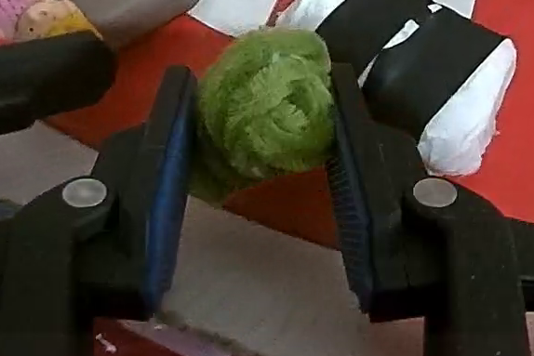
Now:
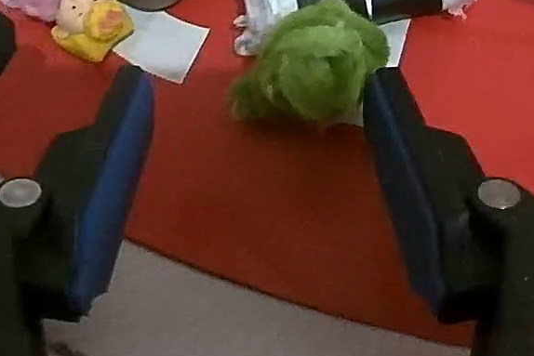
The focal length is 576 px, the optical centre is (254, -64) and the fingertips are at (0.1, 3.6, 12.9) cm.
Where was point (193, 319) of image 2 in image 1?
[279, 277]
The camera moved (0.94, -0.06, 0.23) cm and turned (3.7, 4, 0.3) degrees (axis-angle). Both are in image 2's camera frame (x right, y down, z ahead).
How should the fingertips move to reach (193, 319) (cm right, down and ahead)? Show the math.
Match in image 1: (279, 277)
Lens distortion: too large to triangulate
Depth by eye: about 9.8 cm
Right of the camera: about -1.2 cm
Down from the camera: about 7.8 cm
Offset = (right, down, depth) - fingertips = (-1.2, 7.8, 9.8) - (0.1, 3.6, 12.9) = (-1.3, 4.2, -3.1) cm
Between the fingers? no
